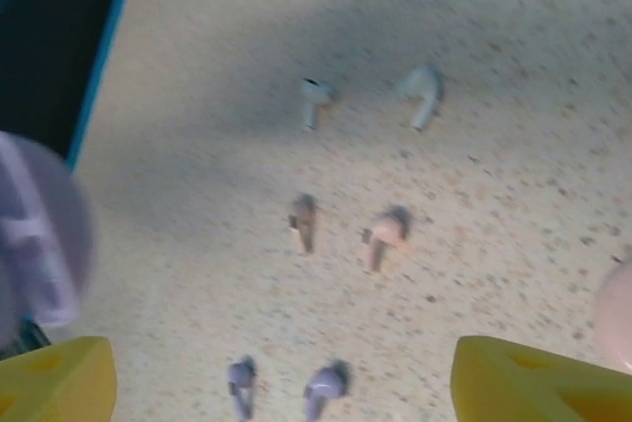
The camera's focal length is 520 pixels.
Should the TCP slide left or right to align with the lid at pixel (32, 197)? left
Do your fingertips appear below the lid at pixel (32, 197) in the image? yes
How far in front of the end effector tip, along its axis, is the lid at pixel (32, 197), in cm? 2.8
